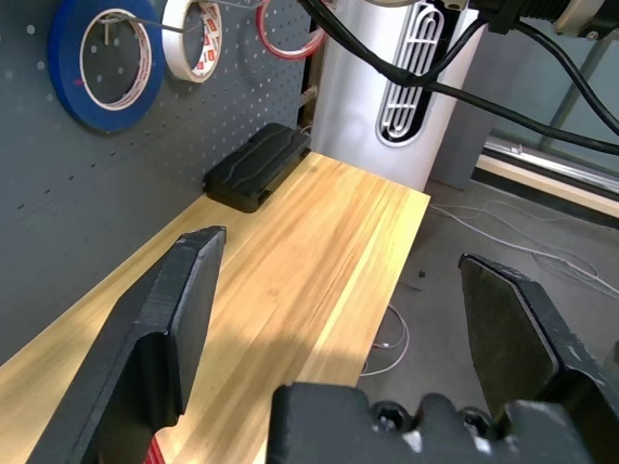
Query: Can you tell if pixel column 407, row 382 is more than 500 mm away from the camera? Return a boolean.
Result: True
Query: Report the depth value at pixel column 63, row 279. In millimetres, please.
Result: The depth at pixel column 63, row 279 is 399 mm.
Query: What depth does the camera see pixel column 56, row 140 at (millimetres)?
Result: The camera sees pixel column 56, row 140 at a depth of 340 mm.
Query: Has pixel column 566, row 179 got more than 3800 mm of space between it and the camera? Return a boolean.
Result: False
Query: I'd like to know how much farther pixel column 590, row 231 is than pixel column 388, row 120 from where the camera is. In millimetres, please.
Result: The extra depth of pixel column 590, row 231 over pixel column 388, row 120 is 833 mm.
